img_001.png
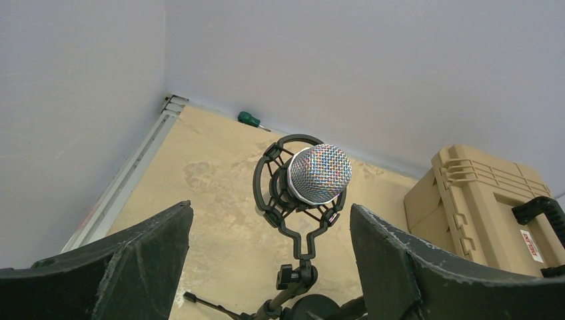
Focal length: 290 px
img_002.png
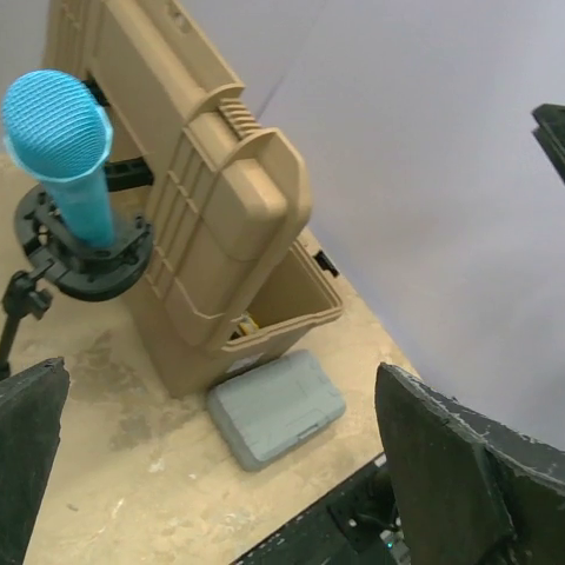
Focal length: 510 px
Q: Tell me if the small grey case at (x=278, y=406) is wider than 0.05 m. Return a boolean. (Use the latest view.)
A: true
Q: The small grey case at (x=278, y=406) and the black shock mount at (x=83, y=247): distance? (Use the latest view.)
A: Close to 0.423 m.
